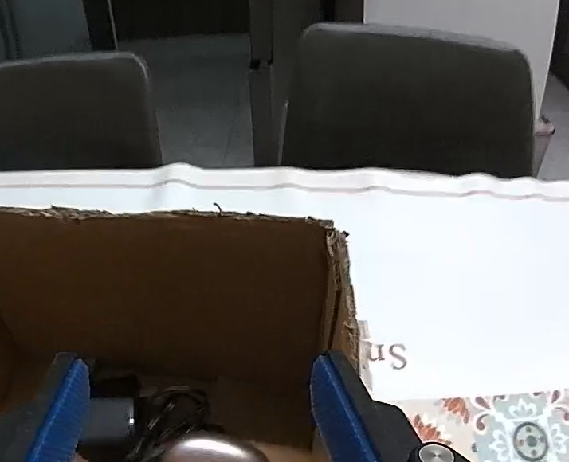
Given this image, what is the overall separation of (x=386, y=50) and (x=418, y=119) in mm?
109

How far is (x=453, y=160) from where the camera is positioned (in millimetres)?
691

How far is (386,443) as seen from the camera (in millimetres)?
80

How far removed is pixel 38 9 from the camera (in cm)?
127.0

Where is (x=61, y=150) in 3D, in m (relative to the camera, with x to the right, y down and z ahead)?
(-0.296, -0.110, 0.605)

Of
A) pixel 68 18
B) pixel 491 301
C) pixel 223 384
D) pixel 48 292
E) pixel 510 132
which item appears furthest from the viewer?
pixel 68 18

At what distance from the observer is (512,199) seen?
0.523 m

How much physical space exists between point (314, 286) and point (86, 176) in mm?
392

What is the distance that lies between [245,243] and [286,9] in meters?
1.361

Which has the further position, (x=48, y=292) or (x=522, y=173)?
(x=522, y=173)

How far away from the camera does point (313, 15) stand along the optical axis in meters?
1.417

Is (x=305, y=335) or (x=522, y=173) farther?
(x=522, y=173)

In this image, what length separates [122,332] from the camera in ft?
0.974

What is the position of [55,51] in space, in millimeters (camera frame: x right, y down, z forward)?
(-710, -582, 1366)

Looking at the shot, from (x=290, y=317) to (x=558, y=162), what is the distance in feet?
7.345

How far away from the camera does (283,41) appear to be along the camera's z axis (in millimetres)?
1490

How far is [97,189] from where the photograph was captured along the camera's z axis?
529mm

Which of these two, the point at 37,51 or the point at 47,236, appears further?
the point at 37,51

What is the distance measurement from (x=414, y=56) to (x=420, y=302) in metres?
0.410

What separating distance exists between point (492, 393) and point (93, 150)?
0.540 meters

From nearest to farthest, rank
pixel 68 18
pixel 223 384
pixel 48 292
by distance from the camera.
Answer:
1. pixel 48 292
2. pixel 223 384
3. pixel 68 18

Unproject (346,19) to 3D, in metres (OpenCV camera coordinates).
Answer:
(0.182, -0.563, 1.232)

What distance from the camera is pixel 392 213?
19.65 inches
